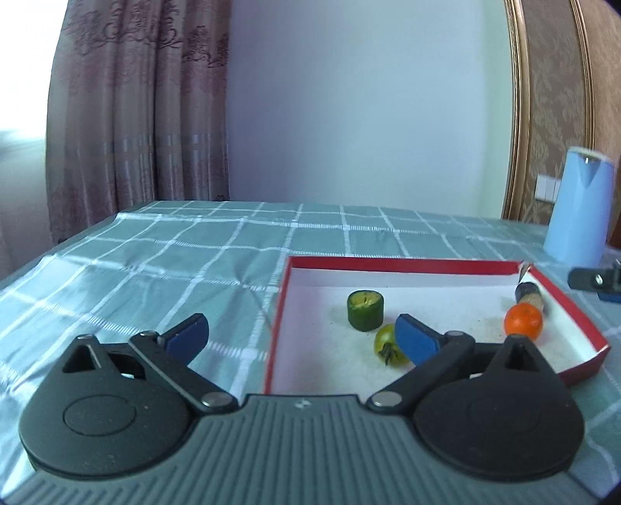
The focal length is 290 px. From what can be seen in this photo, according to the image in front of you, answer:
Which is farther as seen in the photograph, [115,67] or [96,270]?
[115,67]

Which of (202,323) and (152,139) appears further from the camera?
(152,139)

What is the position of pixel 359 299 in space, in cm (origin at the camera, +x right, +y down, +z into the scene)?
(4.9, 4.6, 24.4)

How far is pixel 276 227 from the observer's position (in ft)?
1.63

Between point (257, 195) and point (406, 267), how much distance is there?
1.09 m

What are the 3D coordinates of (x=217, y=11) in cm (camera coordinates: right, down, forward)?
(-39.2, -107.6, 95.9)

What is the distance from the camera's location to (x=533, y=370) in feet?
0.21

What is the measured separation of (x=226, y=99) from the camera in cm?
119.7

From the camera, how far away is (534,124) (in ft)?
2.39

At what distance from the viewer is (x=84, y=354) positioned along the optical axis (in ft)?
0.24

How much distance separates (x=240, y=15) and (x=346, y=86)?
2.118 ft

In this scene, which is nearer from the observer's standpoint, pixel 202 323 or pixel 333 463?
pixel 333 463

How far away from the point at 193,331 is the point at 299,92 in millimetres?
1191

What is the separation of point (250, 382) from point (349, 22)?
1270 mm

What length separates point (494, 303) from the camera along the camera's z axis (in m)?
0.28

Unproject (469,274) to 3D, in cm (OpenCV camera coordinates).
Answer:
(20.4, 3.4, 31.2)

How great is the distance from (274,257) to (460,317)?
244mm

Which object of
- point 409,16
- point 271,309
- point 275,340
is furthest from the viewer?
point 409,16

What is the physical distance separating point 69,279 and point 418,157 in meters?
1.13

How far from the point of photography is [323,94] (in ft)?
3.50

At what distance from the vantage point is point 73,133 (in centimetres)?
60.8

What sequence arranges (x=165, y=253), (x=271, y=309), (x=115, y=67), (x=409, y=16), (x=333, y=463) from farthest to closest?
(x=409, y=16) > (x=115, y=67) > (x=165, y=253) > (x=271, y=309) > (x=333, y=463)

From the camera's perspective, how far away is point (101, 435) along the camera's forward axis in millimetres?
39
